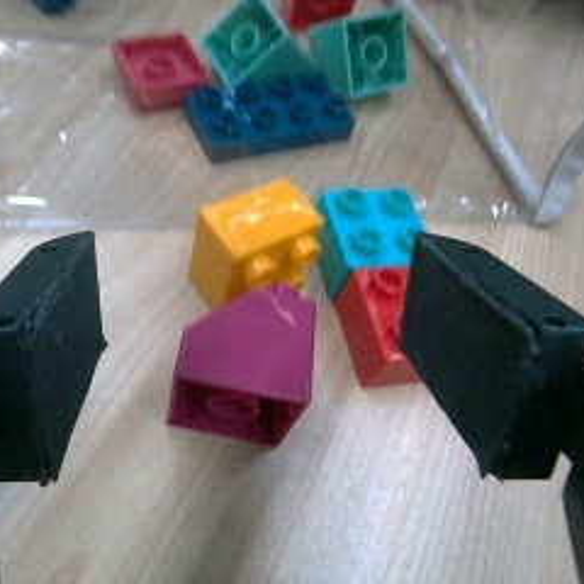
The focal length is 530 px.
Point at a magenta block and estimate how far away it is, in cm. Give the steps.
Pixel: (242, 390)
Endpoints: (180, 346), (309, 371)
Size in the image = sqrt((309 - 180)^2 + (371 - 346)^2) = 131 px
Actual size: about 3.1 cm
Distance = focal length * actual size / size in the image = 530 * 3.1 / 131 = 12.5 cm
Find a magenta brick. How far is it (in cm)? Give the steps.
Pixel: (159, 64)
Endpoints: (123, 75), (203, 64)
Size in the image = sqrt((203 - 123)^2 + (75 - 64)^2) = 81 px
Actual size: about 3.3 cm
Distance = focal length * actual size / size in the image = 530 * 3.3 / 81 = 21.6 cm
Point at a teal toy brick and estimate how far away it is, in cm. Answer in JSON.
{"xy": [373, 222], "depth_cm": 17.2}
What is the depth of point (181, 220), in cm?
18.6
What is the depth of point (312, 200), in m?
0.200
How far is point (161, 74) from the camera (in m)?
0.213
